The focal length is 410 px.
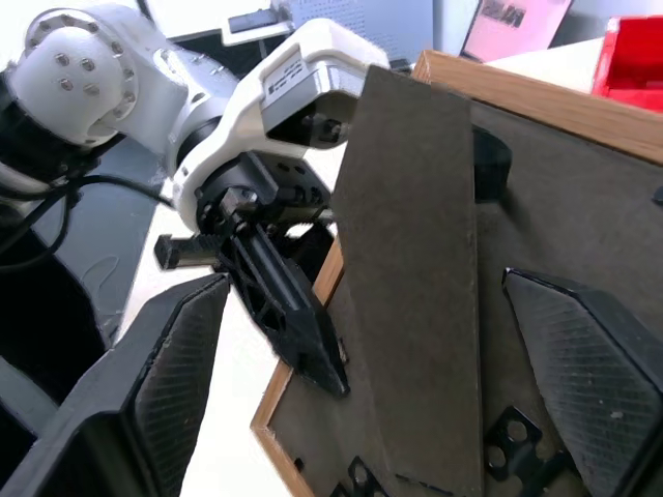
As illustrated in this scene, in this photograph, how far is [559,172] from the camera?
103 millimetres

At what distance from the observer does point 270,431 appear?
0.161 m

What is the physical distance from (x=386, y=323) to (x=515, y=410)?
0.038 metres

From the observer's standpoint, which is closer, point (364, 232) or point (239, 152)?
point (364, 232)

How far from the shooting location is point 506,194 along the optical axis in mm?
110

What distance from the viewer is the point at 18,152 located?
0.202 metres

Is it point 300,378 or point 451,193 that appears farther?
point 300,378

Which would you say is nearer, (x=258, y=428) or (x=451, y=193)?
(x=451, y=193)

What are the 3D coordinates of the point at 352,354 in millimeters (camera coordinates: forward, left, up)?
(134, -9, -35)

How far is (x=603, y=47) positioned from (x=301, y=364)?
1.826 feet

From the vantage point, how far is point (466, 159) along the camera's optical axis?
0.317 feet

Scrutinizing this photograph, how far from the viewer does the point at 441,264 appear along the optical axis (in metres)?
0.101

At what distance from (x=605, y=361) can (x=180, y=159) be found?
0.181m

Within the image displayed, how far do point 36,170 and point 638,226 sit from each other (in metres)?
0.258

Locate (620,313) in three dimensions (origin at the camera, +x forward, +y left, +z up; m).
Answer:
(0.072, -0.052, -0.012)

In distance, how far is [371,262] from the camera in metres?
0.109

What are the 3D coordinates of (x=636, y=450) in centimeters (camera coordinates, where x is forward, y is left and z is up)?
(6.0, -4.6, -3.0)

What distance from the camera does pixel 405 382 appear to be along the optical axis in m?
0.110

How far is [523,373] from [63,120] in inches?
8.34

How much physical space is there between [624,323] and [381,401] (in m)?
0.065

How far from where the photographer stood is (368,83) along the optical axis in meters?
0.101
